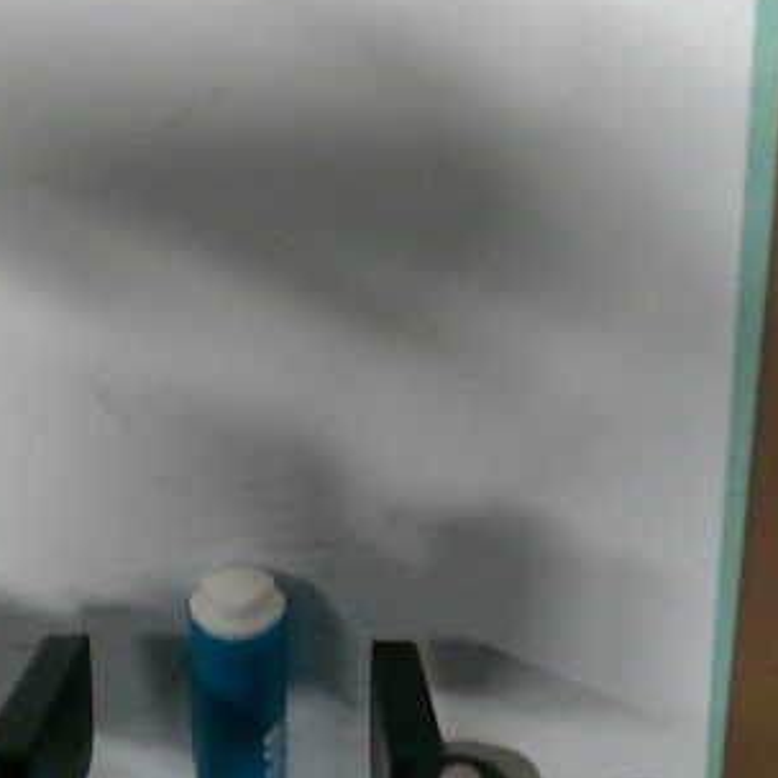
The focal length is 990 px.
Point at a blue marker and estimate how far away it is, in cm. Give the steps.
Location: (236, 758)
Edge pixels: (195, 757), (285, 757)
Size in pixels = 285 − 195 = 90 px
Actual size ≈ 1.5 cm
Depth = focal length × actual size / size in pixels = 990 × 1.5 / 90 = 16.5 cm
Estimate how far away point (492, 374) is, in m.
0.154
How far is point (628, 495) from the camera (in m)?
0.159
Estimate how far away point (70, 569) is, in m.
0.167
